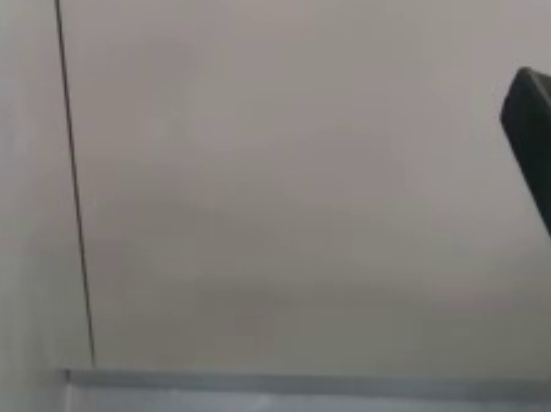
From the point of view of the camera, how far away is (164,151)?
1.747ft

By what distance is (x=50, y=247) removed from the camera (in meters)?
0.58

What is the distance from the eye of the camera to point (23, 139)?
0.51 m

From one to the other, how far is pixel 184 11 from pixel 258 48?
0.170 ft

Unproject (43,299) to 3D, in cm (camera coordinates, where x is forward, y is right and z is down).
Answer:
(62.1, -18.3, 7.4)

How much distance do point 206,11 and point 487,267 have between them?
0.32 meters

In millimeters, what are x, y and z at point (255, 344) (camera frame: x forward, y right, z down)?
(703, -20, 117)

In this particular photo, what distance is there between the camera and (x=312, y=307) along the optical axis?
0.67 meters

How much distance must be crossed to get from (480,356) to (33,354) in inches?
15.21

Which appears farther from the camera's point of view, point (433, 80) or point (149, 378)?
point (149, 378)

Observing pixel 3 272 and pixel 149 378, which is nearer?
pixel 3 272

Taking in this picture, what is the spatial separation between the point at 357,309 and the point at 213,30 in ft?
0.97

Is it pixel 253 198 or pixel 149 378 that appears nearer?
pixel 253 198

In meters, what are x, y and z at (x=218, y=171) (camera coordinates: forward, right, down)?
(0.551, -0.040, -0.024)

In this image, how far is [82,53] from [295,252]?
235 mm

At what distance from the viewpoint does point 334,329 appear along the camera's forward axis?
0.70 metres

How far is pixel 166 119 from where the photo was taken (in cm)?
51.4

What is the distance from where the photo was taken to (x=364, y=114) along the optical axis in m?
0.53

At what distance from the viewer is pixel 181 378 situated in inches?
31.39

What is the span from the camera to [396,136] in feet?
1.79

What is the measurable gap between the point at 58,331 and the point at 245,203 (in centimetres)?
20.9
